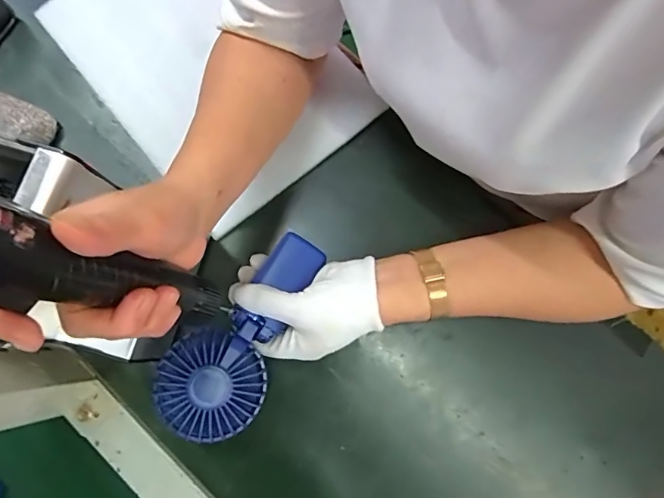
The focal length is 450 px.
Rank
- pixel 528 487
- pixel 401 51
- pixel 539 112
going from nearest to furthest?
pixel 539 112 < pixel 401 51 < pixel 528 487

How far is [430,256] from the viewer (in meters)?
0.368

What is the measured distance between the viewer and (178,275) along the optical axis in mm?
281

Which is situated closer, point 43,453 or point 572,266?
point 572,266

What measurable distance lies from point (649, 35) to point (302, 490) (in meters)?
0.392

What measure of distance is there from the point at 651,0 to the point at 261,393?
13.58 inches

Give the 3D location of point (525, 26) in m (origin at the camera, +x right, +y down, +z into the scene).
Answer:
(0.091, -0.105, 0.210)

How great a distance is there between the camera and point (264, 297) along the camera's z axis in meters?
0.358

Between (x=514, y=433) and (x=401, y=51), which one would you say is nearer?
(x=401, y=51)

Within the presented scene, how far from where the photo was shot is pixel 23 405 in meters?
0.329

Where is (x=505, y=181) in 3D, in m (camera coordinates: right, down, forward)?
(0.111, -0.043, 0.285)

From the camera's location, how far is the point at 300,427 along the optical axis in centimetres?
40.0

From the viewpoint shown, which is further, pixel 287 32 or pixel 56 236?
pixel 287 32

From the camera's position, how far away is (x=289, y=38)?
14.68 inches

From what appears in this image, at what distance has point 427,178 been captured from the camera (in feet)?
1.465

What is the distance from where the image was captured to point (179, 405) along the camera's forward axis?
1.118 feet

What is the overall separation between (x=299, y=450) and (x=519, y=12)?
361 millimetres

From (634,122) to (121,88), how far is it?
1.471 feet

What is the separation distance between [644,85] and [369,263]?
0.224 meters

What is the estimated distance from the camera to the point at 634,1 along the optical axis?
0.174 meters

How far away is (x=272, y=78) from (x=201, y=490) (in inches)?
13.78

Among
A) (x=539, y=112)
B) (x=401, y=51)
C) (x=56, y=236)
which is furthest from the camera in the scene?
(x=401, y=51)

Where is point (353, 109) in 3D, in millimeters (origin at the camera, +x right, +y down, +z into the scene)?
(22, -139, 450)
